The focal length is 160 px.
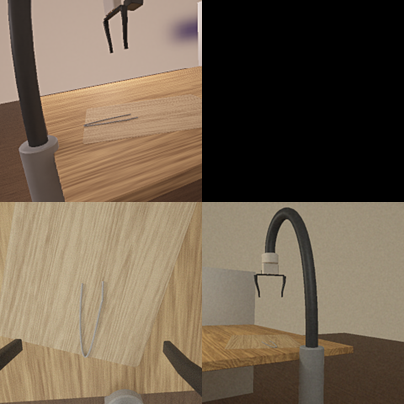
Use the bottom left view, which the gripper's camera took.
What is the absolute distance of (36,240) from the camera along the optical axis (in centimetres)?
29.4

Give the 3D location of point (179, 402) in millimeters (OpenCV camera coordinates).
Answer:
(560, 707, 1099)

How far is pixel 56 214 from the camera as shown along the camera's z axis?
28.5 cm

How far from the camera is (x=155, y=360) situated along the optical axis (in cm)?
34.6

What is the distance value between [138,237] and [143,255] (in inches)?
1.33

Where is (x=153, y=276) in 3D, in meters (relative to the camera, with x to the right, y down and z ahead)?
(0.104, -0.052, 0.309)

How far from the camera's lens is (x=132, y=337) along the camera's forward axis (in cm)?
33.4

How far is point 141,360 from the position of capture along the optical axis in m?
0.346

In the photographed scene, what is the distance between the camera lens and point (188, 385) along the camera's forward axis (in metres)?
0.360

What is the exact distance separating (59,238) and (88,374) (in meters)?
0.288

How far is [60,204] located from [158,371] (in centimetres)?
39.4

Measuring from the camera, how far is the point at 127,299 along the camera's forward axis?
0.317 m

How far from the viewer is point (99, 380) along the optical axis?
0.354 m

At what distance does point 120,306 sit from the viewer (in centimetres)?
32.0

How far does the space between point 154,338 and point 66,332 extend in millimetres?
188

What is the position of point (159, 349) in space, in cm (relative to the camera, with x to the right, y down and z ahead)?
(12.9, 10.1, 34.1)
